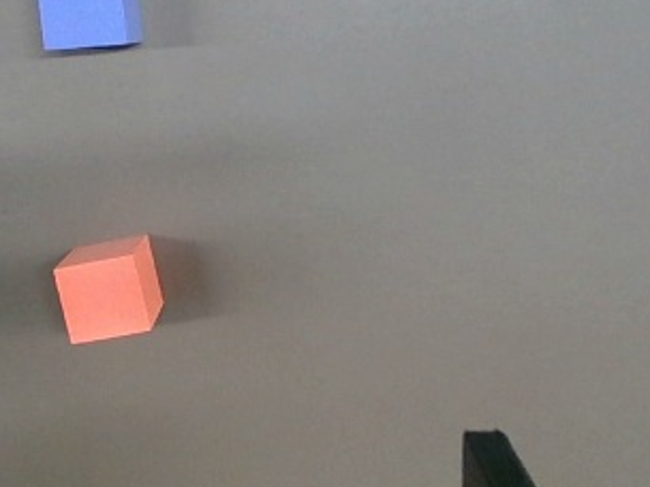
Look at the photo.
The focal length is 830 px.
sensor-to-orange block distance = 61.5 cm
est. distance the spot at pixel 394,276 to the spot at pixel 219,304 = 14.5 cm
